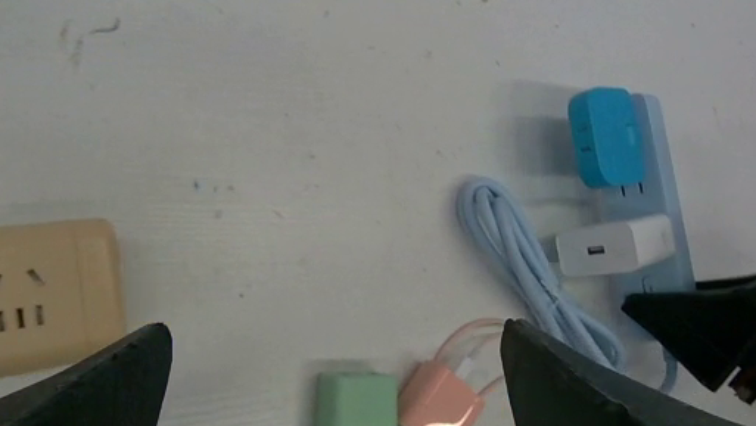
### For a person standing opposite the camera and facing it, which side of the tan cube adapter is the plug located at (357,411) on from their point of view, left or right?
left

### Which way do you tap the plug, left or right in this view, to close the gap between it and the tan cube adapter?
left

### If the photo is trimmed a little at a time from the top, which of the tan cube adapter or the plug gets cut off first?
the tan cube adapter

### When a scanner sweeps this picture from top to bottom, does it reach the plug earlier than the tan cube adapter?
no

